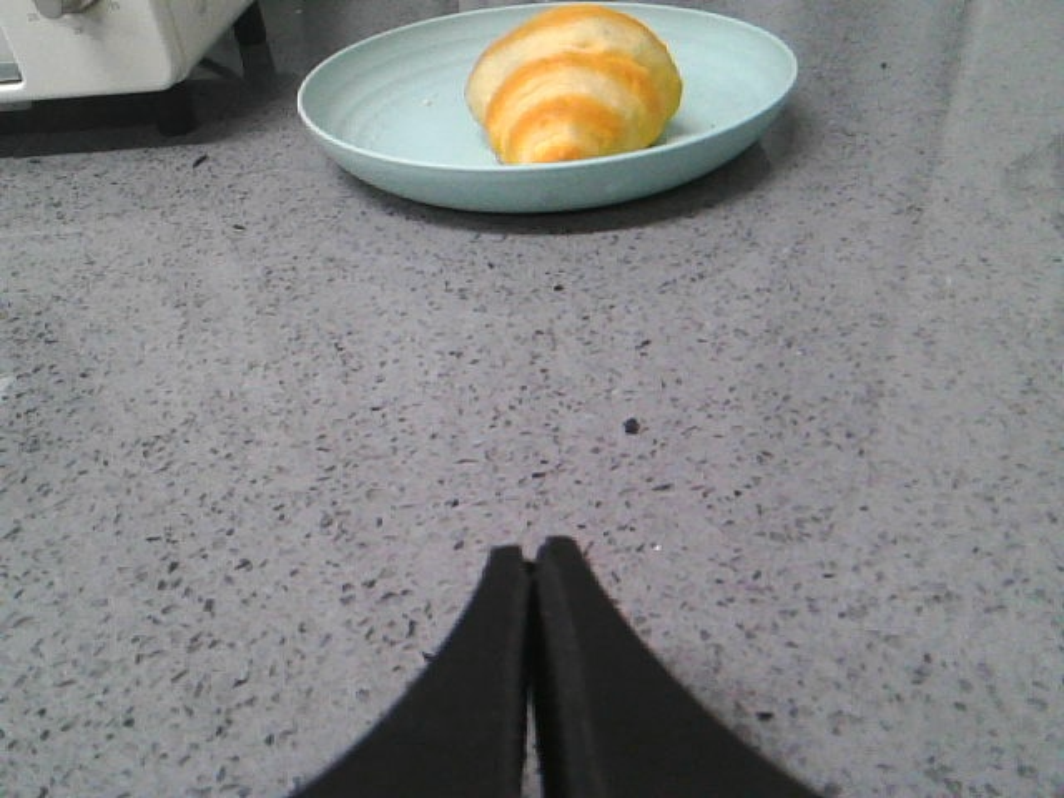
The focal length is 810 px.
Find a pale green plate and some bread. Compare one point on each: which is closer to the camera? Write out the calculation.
Pale green plate: at (401, 135), depth ≈ 35.4 cm
Bread: at (574, 80), depth ≈ 28.9 cm
Depths: 28.9 < 35.4
Closer to the camera: bread
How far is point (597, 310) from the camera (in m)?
0.242
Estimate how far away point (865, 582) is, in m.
0.160
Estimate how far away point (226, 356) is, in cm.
23.6
